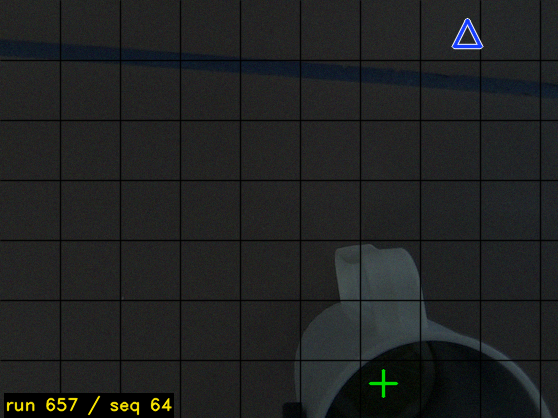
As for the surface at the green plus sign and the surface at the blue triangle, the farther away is the surface at the blue triangle.
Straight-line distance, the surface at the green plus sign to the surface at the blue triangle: 22 cm.
